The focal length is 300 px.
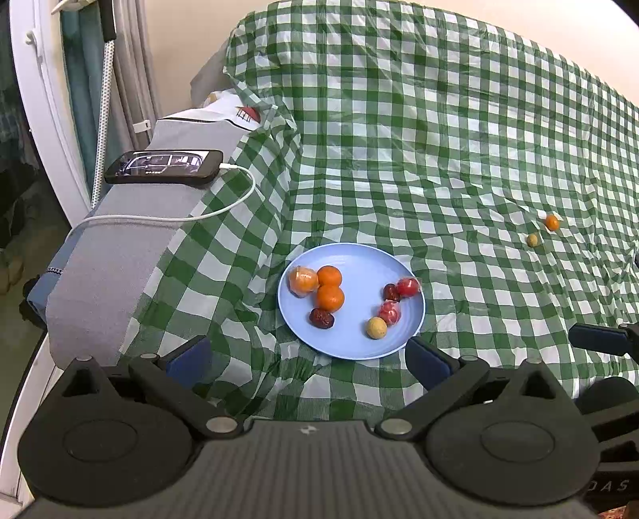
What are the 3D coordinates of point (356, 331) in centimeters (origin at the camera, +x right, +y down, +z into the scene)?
(5.9, 8.4, 37.7)

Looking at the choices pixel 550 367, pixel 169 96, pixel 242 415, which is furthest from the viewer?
pixel 169 96

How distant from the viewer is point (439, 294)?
16.77 inches

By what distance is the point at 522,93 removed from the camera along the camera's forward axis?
54.5 centimetres

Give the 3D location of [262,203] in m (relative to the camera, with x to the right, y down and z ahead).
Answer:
(-0.071, -0.095, 0.433)

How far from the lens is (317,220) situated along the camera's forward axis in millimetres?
533

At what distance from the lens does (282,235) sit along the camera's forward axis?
501 millimetres

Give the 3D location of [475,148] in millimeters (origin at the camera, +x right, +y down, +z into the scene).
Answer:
(418, -301, 632)

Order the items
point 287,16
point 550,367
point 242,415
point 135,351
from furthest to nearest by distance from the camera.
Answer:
1. point 287,16
2. point 550,367
3. point 242,415
4. point 135,351

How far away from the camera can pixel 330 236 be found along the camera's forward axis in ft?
1.634

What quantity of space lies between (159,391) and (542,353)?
488 millimetres

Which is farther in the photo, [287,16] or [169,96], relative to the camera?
[169,96]

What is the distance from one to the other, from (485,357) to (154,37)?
122.1 cm

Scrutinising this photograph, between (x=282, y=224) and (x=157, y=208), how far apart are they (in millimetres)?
232

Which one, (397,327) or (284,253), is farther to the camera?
(284,253)

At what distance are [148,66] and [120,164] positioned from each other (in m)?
0.700

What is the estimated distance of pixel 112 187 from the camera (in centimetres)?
31.6

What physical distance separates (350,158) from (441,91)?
29.9 cm

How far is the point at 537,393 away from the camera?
0.067 metres

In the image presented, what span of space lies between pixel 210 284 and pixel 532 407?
0.282m

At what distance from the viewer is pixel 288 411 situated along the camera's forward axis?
28.2 centimetres

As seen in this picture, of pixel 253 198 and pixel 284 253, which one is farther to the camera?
pixel 284 253

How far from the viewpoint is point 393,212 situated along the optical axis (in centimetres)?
56.6
